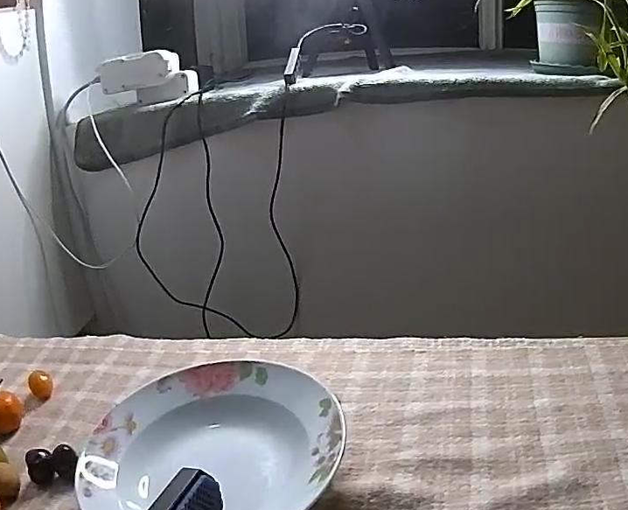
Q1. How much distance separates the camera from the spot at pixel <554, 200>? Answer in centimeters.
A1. Around 65.1 cm.

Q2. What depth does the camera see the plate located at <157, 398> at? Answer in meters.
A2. Around 0.376 m.

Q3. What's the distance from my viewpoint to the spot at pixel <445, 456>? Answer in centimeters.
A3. Around 31.8 cm.

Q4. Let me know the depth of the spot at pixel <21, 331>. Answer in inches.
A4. Around 28.0 in.

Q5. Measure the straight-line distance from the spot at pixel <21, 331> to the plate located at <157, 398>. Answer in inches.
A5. Around 18.3 in.

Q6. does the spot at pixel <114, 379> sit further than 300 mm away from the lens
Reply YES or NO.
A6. YES.

